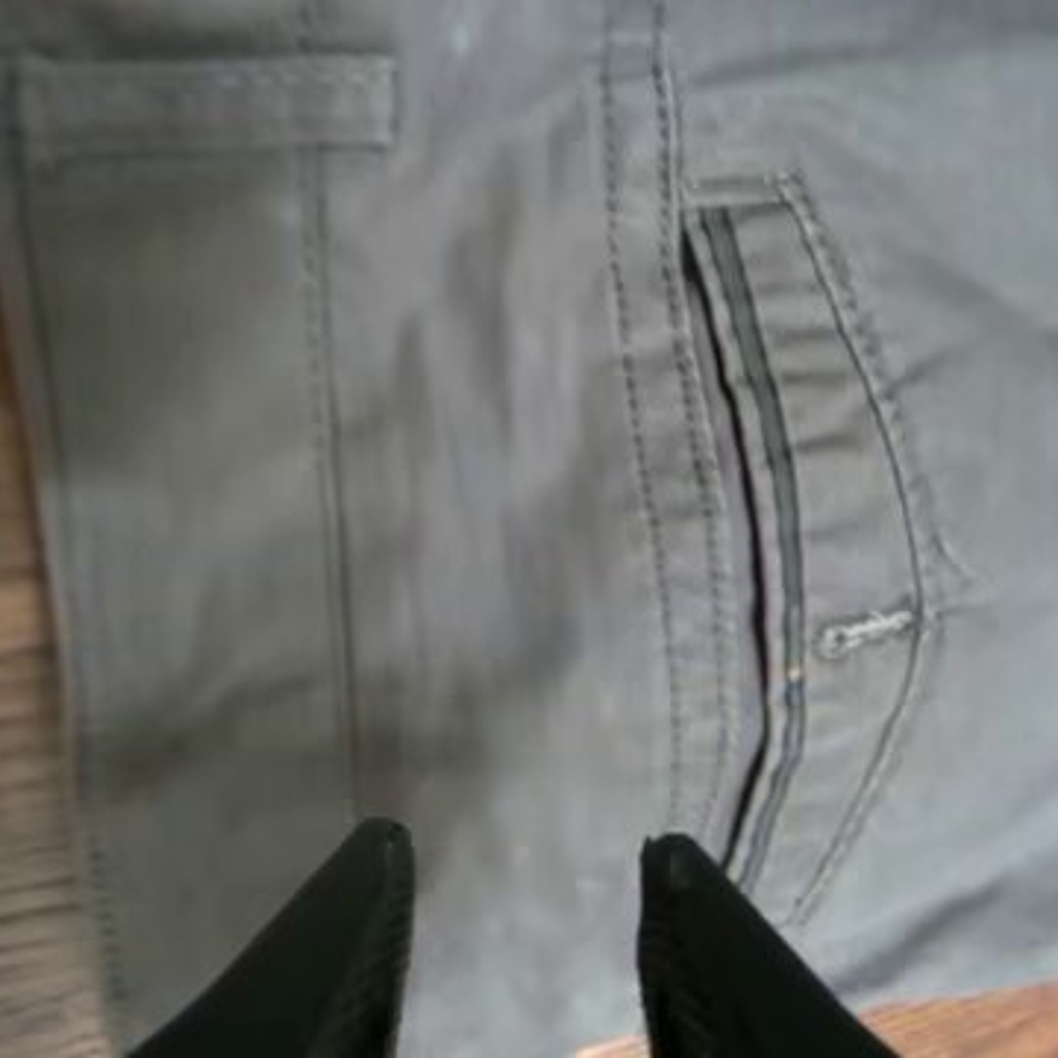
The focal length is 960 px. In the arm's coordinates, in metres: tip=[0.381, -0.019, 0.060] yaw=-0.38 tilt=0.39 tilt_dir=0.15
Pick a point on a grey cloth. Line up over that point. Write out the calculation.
Grey cloth: at (747, 409)
Spot straight below the gripper: (388, 630)
Error right in the picture ≈ 0.065 m
Error up in the picture ≈ 0.035 m
Picture right, in the arm's axes = (cos(yaw), sin(yaw)) = (cos(-0.38), sin(-0.38)) = (0.929, -0.371)
Picture up, in the arm's axes = (-sin(yaw), cos(yaw)) = (0.371, 0.929)
Move = error right · picture right + error up · picture up = 0.065 · (0.929, -0.371) + 0.035 · (0.371, 0.929) = (0.073, 0.008) m
New position = tip + move = (0.381, -0.019) + (0.073, 0.008) = (0.454, -0.011) m
Distance to move = √(0.073² + 0.008²) = 0.073 m
Lined up to begin with (within 0.02 m)? 0.073 ≥ 0.02, so no
